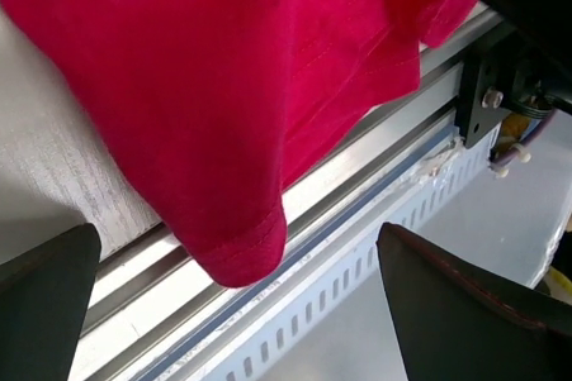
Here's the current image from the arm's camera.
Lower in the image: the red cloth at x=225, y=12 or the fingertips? the fingertips
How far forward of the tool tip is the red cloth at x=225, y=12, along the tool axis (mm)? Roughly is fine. 26
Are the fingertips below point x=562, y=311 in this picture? no
